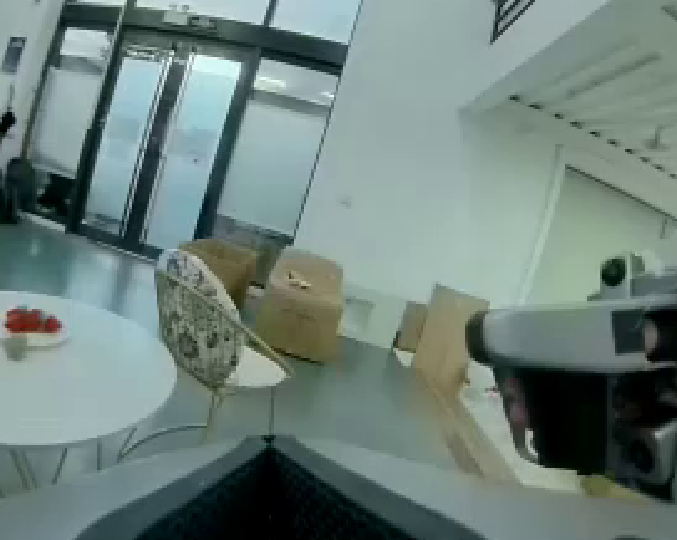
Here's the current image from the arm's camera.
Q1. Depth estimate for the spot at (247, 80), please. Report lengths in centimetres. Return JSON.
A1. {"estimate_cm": 357.1}

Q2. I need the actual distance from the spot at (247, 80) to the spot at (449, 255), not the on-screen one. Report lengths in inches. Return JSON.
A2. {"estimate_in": 106.3}

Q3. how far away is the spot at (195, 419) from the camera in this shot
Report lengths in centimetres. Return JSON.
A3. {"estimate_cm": 156.2}

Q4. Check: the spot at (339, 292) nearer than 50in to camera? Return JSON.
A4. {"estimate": false}

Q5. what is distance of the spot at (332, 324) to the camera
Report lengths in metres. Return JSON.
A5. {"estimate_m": 2.715}

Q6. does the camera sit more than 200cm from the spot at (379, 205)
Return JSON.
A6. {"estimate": true}

